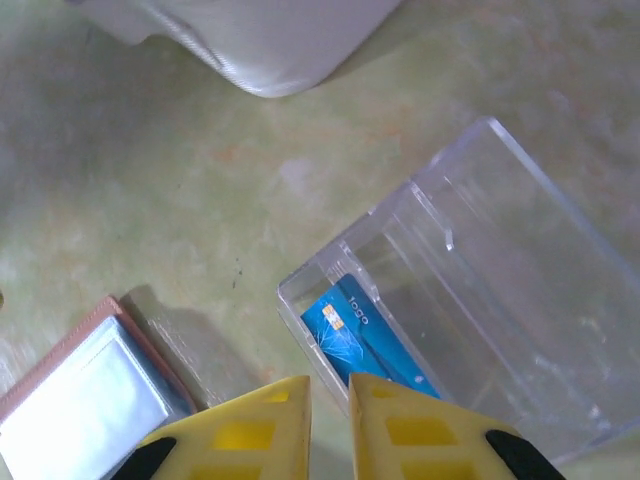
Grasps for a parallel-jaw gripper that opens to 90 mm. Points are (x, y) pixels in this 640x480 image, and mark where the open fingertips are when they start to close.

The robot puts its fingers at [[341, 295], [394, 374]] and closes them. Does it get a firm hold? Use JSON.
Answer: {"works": false, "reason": "finger_hits_object"}

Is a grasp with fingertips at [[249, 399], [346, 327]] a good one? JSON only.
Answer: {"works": false, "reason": "finger_hits_object"}

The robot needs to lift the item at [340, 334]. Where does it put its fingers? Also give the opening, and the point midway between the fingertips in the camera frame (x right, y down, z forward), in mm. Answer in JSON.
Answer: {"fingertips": [[312, 378], [419, 304]], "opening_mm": 60, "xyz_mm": [19, 46, 177]}

